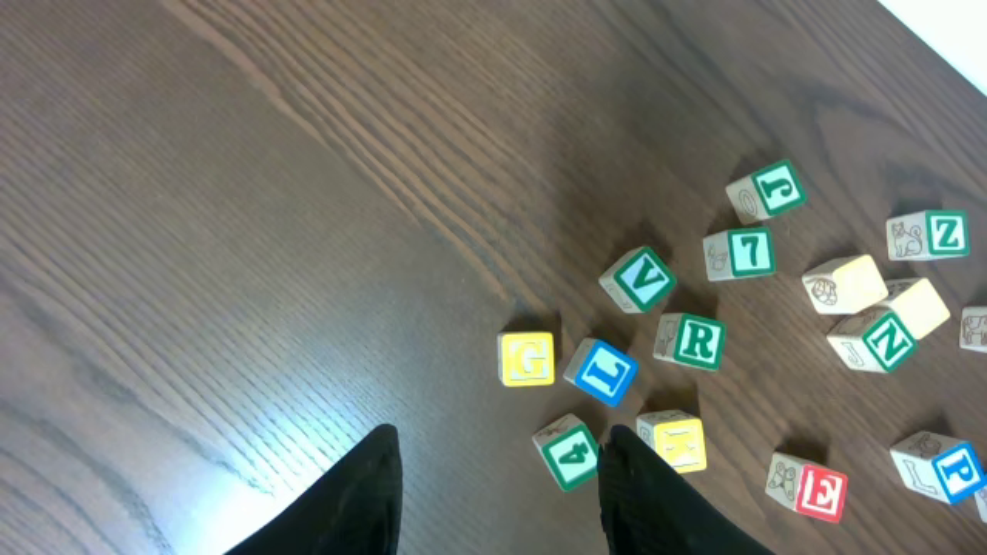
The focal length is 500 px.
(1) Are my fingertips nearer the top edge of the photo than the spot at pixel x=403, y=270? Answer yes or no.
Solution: No.
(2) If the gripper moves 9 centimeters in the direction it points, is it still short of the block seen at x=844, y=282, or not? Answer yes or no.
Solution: Yes
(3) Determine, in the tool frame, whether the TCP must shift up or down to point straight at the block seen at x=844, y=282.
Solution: In the gripper frame, the vertical direction toward the block seen at x=844, y=282 is down.
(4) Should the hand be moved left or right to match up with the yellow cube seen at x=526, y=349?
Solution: Right, judging by the image.
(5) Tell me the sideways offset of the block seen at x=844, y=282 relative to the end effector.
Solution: Close to 21.9 centimeters to the right.
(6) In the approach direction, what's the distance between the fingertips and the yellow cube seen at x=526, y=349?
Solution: 17.3 centimeters in the pointing direction.
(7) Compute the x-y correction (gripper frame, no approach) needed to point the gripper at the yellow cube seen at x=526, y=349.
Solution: It's 1.7 centimeters to the right and 9.3 centimeters down.
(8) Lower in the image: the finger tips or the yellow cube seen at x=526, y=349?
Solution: In the image, the finger tips appear lower than the yellow cube seen at x=526, y=349.
